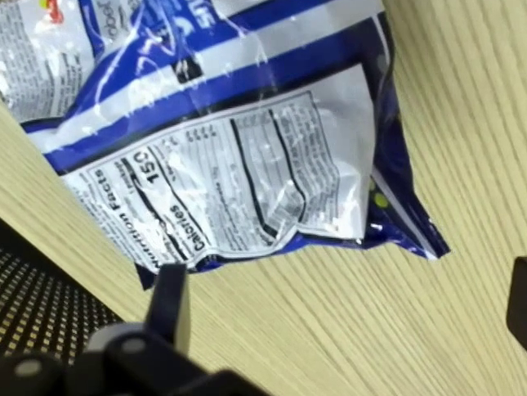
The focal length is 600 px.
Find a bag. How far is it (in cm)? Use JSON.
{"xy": [189, 65], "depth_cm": 17.6}
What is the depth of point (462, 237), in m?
0.275
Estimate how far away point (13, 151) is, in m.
0.259
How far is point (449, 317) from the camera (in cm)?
32.1
